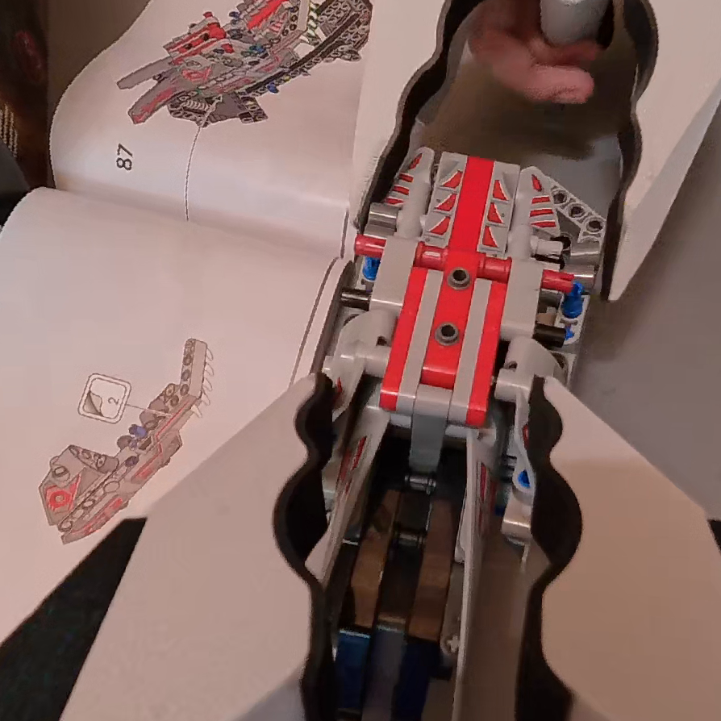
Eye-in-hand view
1. How far are the open white instruction booklet at pixel (x=122, y=376) and the spot at (x=585, y=40) from each other?
8.1 inches.
2. Compare the depth of the open white instruction booklet at pixel (x=122, y=376) and the spot at (x=476, y=643); which is closer to the camera?
The spot at (x=476, y=643).
3. Report the depth value at the spot at (x=597, y=91).
11.9 inches.
4. Next: depth of the spot at (x=585, y=40) minus depth of the spot at (x=685, y=43).
2.5 inches.
5. I need to know which is nearer the camera, the spot at (x=619, y=495) or the spot at (x=118, y=486).
The spot at (x=619, y=495).
6. What's the straight distance from the spot at (x=597, y=91) over to the spot at (x=118, y=486)?
10.3 inches.
7. Length of the straight line joining the spot at (x=685, y=43) and the spot at (x=619, y=495)?
5.6 inches.
8. Please report the distance between the lens and the spot at (x=471, y=335).
6.1 inches.
